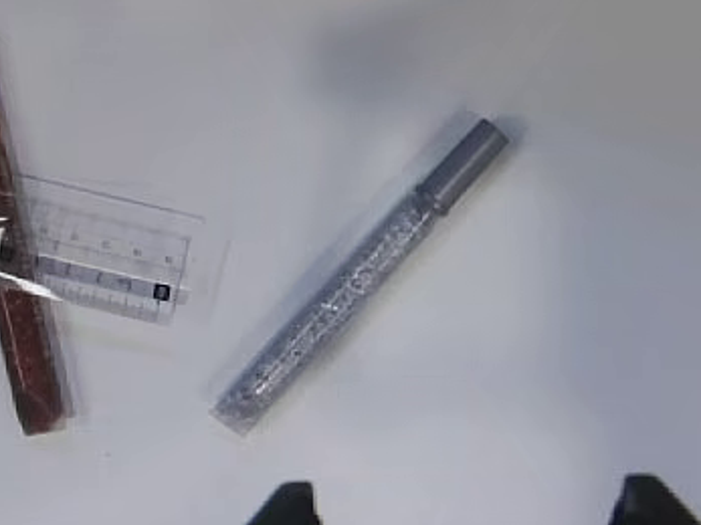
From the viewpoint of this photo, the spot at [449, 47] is 32.2 cm away.
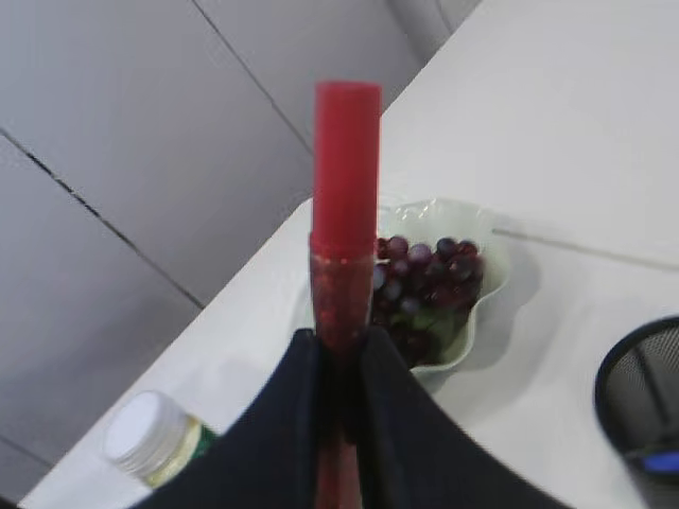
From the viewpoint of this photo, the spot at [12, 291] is 93.7 cm away.
